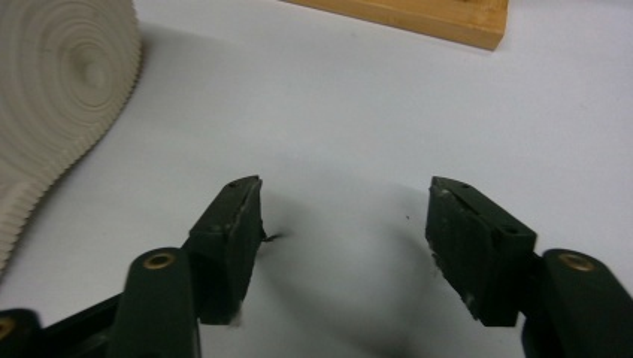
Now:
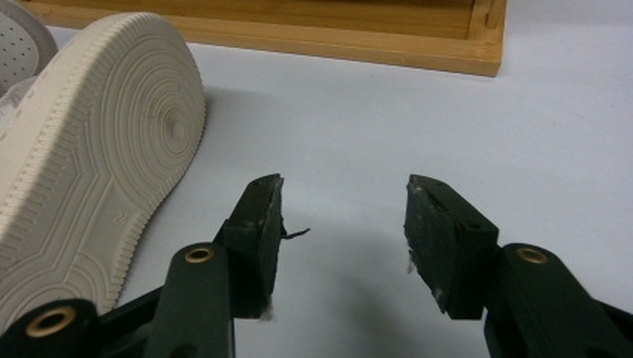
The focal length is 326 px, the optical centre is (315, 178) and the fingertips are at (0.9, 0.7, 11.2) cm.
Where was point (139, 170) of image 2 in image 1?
[28, 125]
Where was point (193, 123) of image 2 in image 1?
[120, 67]
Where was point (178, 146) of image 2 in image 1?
[94, 97]
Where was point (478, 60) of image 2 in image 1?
[479, 28]
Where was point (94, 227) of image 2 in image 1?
out of view
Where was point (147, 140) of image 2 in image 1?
[40, 84]
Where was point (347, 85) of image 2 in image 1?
[323, 42]
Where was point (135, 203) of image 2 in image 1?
[20, 170]
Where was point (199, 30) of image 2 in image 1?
out of view
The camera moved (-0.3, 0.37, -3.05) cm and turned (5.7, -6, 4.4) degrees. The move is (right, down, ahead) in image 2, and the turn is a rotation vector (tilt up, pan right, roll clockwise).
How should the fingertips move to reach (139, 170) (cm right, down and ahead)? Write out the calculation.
Same point in image 1: (28, 125)
Lens distortion: small
Without the rotation = (28, 125) rotated by (-5.7, 6, -4.4) degrees = (84, 180)
Disparity in x = 84 − 139 = -55 px
Pixels from centre = 84 − 315 = -231 px
Depth = (focal length × move right − pixels from centre × move ahead) ÷ disparity = (326 × (-0.3) − (-231) × (-3.05)) ÷ (-55) = (-97.8 − 704.55) ÷ (-55) = -802.35 ÷ (-55) = 14.6 cm
Right of the camera = (x − centre x) × depth ÷ focal length = (139 − 315) × 14.6 ÷ 326 = -7.9 cm
Down from the camera = (y − centre y) × depth ÷ focal length = (170 − 178) × 14.6 ÷ 326 = -0.4 cm
Offset = (right, down, depth) − fingertips = (-7.9, -0.4, 14.6) − (0.9, 0.7, 11.2) = (-8.8, -1.1, 3.4) cm
If I closed now, would that point be between the fingertips? no
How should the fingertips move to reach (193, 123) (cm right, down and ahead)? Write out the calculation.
Same point in image 1: (120, 67)
Lens distortion: small
Without the rotation = (120, 67) rotated by (-5.7, 6, -4.4) degrees = (162, 120)
Disparity in x = 162 − 193 = -31 px
Pixels from centre = 162 − 315 = -153 px
Depth = (focal length × move right − pixels from centre × move ahead) ÷ disparity = (326 × (-0.3) − (-153) × (-3.05)) ÷ (-31) = (-97.8 − 466.65) ÷ (-31) = -564.45 ÷ (-31) = 18.2 cm
Right of the camera = (x − centre x) × depth ÷ focal length = (193 − 315) × 18.2 ÷ 326 = -6.8 cm
Down from the camera = (y − centre y) × depth ÷ focal length = (123 − 178) × 18.2 ÷ 326 = -3.1 cm
Offset = (right, down, depth) − fingertips = (-6.8, -3.1, 18.2) − (0.9, 0.7, 11.2) = (-7.7, -3.8, 7.0) cm
If I closed now, would that point be between the fingertips? no
